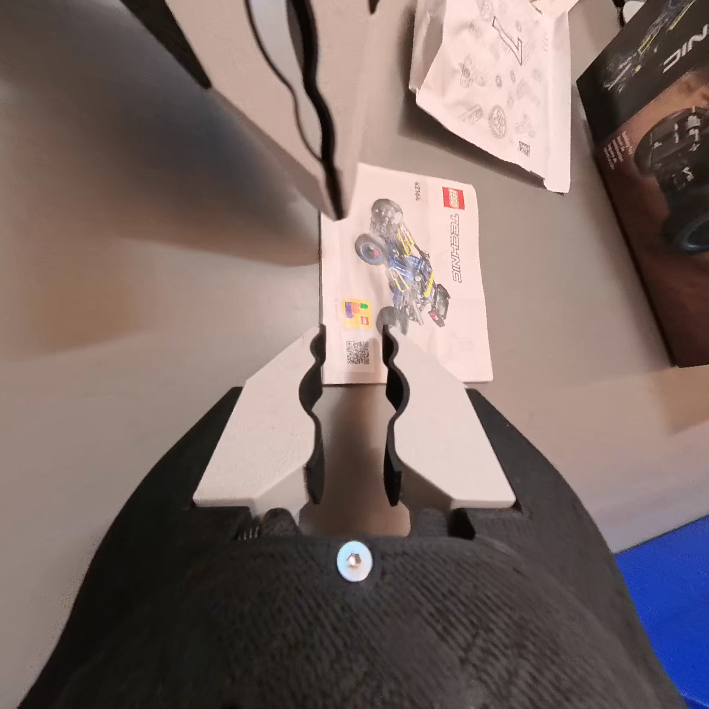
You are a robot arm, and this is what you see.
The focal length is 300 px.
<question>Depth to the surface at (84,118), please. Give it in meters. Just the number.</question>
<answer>0.15</answer>
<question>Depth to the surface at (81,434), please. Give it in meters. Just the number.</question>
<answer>0.12</answer>
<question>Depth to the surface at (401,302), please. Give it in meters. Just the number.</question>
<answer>0.18</answer>
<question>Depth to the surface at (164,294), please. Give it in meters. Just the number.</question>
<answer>0.14</answer>
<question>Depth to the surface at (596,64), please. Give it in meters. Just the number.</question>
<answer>0.24</answer>
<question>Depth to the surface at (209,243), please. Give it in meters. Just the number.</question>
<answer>0.15</answer>
